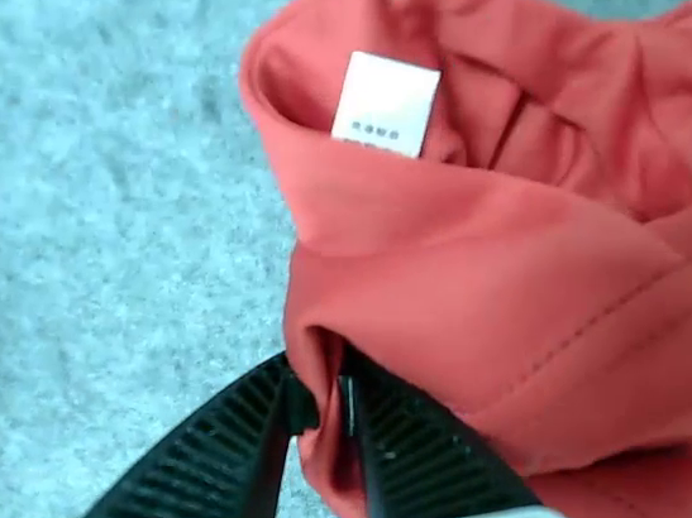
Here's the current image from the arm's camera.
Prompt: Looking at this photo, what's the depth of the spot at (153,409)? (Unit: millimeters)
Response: Approximately 151 millimeters.

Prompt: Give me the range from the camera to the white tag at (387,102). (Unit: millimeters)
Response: Looks like 105 millimeters.

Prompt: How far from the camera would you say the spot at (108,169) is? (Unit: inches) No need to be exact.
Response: I'd estimate 5 inches.

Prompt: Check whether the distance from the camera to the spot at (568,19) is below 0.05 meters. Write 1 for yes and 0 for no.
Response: 0

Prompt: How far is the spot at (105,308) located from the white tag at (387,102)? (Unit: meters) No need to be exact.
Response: Roughly 0.09 meters.

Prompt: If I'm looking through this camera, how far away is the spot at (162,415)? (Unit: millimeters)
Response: It's about 152 millimeters away.

